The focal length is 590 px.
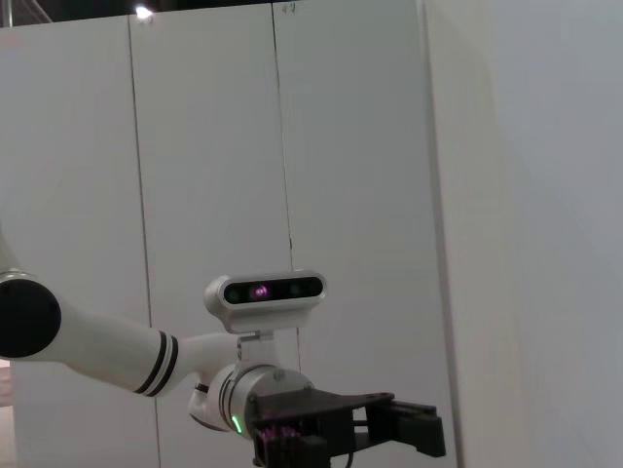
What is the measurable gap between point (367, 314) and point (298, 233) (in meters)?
0.24

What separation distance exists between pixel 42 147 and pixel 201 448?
0.76 meters

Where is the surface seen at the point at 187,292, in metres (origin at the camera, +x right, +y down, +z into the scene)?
(-0.290, 0.126, 1.309)

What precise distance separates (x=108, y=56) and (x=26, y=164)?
29.5 centimetres

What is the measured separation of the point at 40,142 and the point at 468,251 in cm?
93.7

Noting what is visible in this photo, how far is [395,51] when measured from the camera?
1.29 meters

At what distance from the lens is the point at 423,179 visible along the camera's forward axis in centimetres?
129.1

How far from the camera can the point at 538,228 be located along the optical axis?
0.84 meters

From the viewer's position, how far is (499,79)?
0.92 metres

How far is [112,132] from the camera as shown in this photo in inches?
50.89

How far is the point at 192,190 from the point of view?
1300 mm

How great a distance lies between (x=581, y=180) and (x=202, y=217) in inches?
32.05

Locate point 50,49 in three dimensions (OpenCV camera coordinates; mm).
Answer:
(-581, -405, 1291)

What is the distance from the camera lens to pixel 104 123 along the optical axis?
4.240 feet

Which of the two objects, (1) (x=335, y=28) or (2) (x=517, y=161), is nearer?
(2) (x=517, y=161)

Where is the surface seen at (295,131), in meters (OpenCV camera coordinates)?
(-0.050, -0.231, 1.296)

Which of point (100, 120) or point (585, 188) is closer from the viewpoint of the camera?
point (585, 188)

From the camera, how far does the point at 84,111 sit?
1.29 m

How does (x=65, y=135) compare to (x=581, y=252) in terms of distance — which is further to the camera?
(x=65, y=135)

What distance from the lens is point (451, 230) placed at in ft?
4.00

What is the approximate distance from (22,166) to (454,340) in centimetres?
100.9
